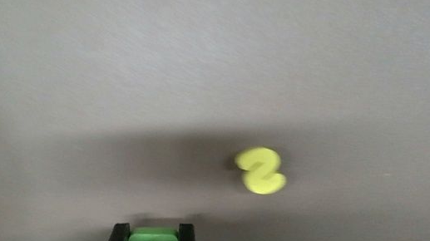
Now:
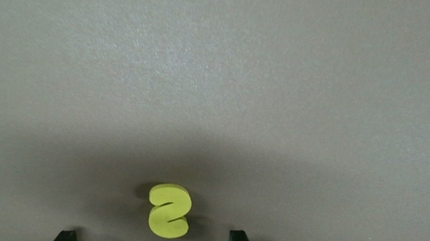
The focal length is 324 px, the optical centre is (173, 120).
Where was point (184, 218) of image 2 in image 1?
[278, 171]
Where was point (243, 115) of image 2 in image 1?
[289, 65]
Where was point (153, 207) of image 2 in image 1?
[245, 172]
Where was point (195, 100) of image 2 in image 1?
[243, 71]
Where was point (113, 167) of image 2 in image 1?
[198, 154]
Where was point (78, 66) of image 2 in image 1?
[135, 83]
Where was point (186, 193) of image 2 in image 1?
[272, 151]
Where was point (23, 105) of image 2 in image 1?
[105, 134]
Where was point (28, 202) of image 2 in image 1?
[142, 211]
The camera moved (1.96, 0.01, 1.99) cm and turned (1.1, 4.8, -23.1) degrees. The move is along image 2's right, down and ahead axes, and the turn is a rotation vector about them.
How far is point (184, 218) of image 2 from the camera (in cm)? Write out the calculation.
In image 1: (278, 171)
Lens distortion: small
Without the rotation = (278, 171) rotated by (-1.1, -4.8, 23.1) degrees = (221, 207)
Shift in x = 221 - 184 = 37 px
Pixels from centre = 221 - 173 = 48 px
Depth = (focal length · move right - pixels from centre · move ahead) / shift = (324 · 1.96 - 48 · 1.99) / 37 = (635.04 - 95.52) / 37 = 539.52 / 37 = 14.6 cm
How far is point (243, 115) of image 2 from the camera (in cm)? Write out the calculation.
In image 1: (289, 65)
Lens distortion: small
Without the rotation = (289, 65) rotated by (-1.1, -4.8, 23.1) degrees = (270, 116)
Shift in x = 270 - 243 = 27 px
Pixels from centre = 270 - 173 = 97 px
Depth = (focal length · move right - pixels from centre · move ahead) / shift = (324 · 1.96 - 97 · 1.99) / 27 = (635.04 - 193.03) / 27 = 442.01 / 27 = 16.4 cm
